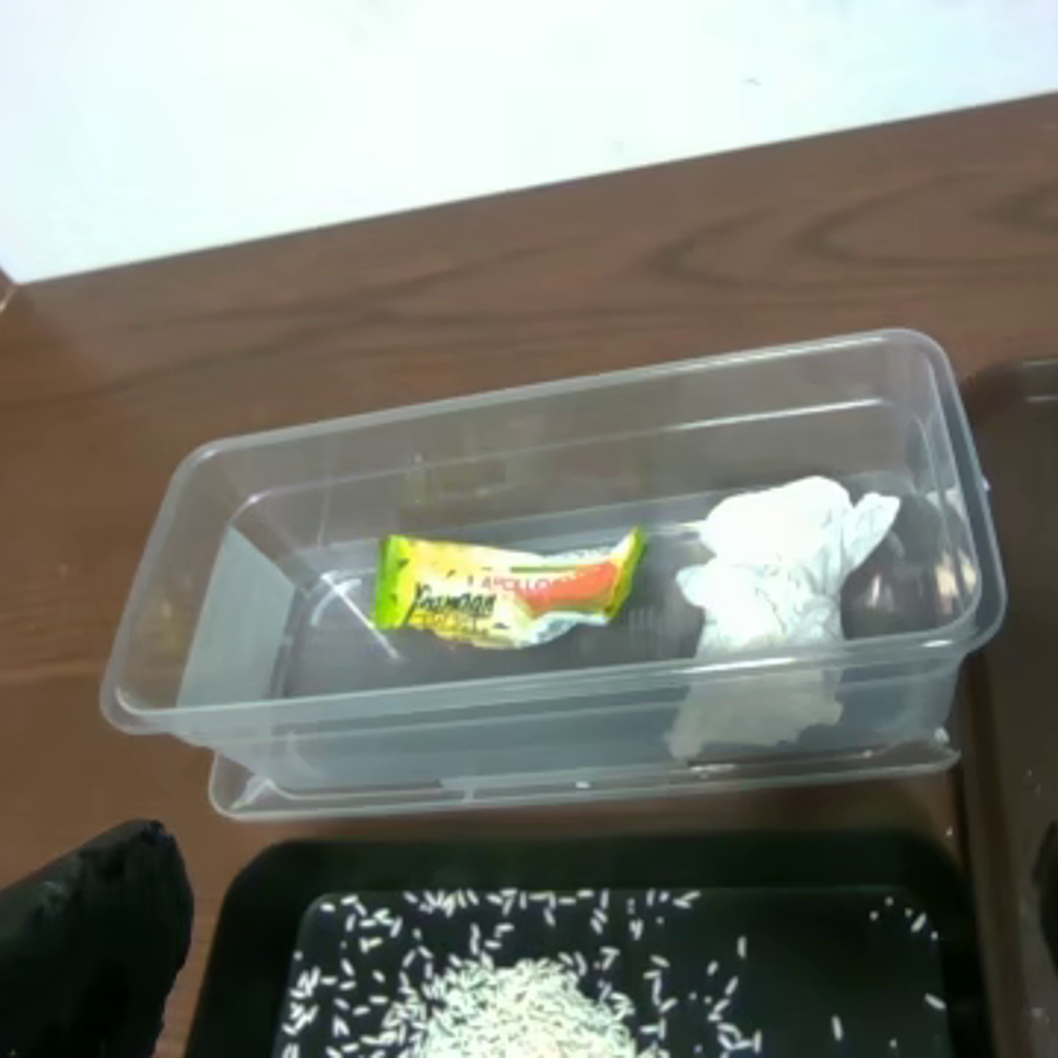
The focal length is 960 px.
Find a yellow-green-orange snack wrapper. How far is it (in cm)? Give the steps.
Location: (492, 598)
Edges: (507, 551), (510, 648)
Span in pixels = √((510 − 507)² + (648 − 551)²) = 97 px
True span ≈ 4.5 cm
Distance from the camera = focal length × true span ÷ span in pixels = 960 × 4.5 ÷ 97 = 44.5 cm
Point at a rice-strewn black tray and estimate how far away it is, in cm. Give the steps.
Location: (765, 906)
Edges: (216, 944), (974, 944)
Span in pixels = 974 − 216 = 758 px
True span ≈ 27.9 cm
Distance from the camera = focal length × true span ÷ span in pixels = 960 × 27.9 ÷ 758 = 35.3 cm
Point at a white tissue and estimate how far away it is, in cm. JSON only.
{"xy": [792, 533], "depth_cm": 39.5}
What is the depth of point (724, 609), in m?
0.385
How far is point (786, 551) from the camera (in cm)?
39.2
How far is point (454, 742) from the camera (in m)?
0.354
